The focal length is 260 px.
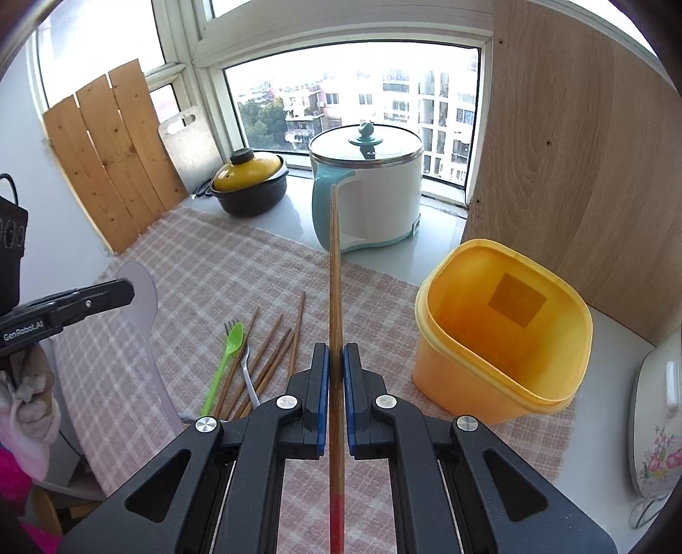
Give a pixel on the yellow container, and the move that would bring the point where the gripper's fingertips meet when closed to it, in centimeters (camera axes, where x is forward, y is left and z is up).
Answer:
(503, 337), offset (11.0, -18.1, -2.2)

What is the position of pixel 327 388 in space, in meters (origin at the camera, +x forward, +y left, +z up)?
(0.090, 0.003, -0.038)

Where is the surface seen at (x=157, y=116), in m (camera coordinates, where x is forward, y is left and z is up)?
(0.438, 0.442, 0.413)

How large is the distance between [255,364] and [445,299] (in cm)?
22.6

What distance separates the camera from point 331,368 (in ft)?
0.370

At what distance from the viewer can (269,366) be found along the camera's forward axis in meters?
0.295

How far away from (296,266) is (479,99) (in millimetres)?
410

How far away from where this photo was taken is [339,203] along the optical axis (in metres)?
0.327

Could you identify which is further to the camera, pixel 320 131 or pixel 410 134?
pixel 320 131

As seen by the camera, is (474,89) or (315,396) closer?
(315,396)

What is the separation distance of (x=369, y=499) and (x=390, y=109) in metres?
0.599

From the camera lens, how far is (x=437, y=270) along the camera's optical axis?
185 millimetres

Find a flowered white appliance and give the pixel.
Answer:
[657,426]

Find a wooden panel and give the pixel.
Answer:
(576,170)

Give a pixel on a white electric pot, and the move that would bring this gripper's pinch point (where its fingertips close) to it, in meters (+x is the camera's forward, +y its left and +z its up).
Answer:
(371,191), offset (0.189, -0.044, 0.154)

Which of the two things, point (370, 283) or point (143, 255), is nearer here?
point (370, 283)

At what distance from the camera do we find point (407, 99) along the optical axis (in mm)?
385

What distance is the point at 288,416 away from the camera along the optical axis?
2.86 inches

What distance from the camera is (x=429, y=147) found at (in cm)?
44.0

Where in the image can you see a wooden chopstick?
(336, 272)

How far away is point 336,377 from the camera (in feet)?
0.366

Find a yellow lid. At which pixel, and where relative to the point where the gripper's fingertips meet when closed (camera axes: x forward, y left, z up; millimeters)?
[249, 172], offset (314, 165, 244)

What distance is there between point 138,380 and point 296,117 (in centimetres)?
63.4
